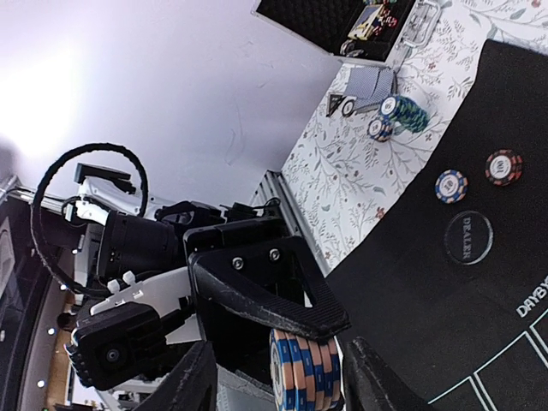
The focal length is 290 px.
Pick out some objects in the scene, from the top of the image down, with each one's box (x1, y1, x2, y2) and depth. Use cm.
open black case: [253, 0, 441, 71], 56.3 cm
black poker mat: [328, 41, 548, 411], 23.4 cm

